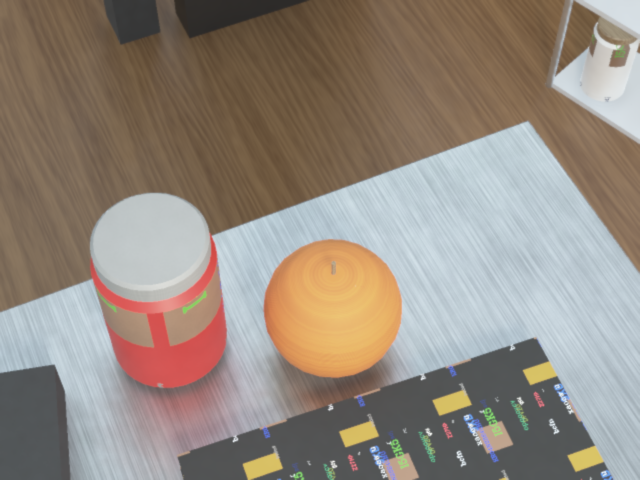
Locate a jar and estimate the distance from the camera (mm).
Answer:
(159, 289), 593 mm

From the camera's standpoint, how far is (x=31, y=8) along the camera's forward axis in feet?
6.96

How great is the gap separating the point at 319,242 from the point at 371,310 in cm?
5.4

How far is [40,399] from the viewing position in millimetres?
639

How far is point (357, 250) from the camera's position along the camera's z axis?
654mm

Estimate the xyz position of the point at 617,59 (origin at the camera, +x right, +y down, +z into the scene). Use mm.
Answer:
(483, -293, 1887)

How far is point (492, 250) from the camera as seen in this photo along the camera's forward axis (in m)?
0.74

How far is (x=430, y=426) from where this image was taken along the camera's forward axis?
25.46 inches

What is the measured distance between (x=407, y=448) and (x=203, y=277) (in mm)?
147

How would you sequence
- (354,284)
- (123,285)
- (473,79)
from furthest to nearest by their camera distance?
(473,79), (354,284), (123,285)

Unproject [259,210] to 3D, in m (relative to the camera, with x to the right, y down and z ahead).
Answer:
(-0.097, -0.047, 1.860)

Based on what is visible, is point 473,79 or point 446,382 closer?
point 446,382

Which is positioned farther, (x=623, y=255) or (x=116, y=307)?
(x=623, y=255)

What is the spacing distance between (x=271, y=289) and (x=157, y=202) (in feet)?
0.27

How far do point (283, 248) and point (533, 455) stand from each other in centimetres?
20.6

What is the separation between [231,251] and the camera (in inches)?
28.95

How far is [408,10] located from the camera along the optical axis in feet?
6.95

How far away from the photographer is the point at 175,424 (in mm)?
667
